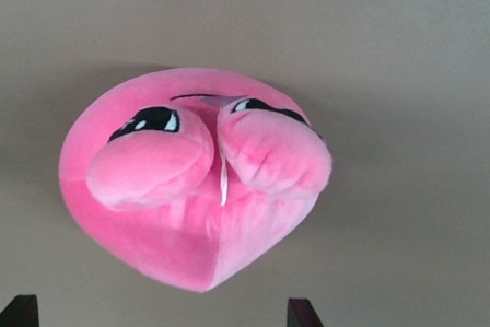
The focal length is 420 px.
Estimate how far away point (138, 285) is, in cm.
41.4
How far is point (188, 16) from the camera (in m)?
0.328
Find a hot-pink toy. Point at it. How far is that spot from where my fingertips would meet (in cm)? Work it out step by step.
Where the fingertips would meet: at (167, 308), depth: about 16.4 cm
Hot-pink toy: at (190, 166), depth: about 17.3 cm
Forward = object depth - fingertip depth = 17.3 - 16.4 = 0.9 cm
Right of the fingertips: about 0.9 cm
Down from the fingertips: about -5.5 cm
Total distance = sqrt(forward^2 + right^2 + down^2) = sqrt(0.9^2 + 0.9^2 + (-5.5)^2) = 5.6 cm
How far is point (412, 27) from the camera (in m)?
0.337
